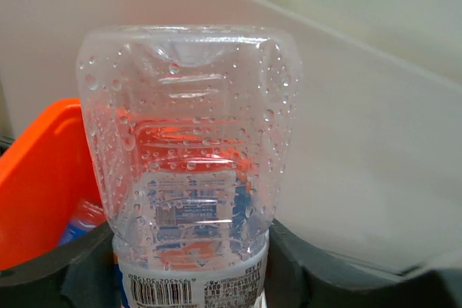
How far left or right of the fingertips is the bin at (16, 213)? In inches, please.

8.1 inches to the left

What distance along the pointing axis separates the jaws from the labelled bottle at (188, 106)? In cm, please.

0.8 centimeters

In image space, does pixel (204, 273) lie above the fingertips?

no

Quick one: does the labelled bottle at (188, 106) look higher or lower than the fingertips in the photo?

higher

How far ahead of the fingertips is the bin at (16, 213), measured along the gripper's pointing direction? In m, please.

0.108 meters

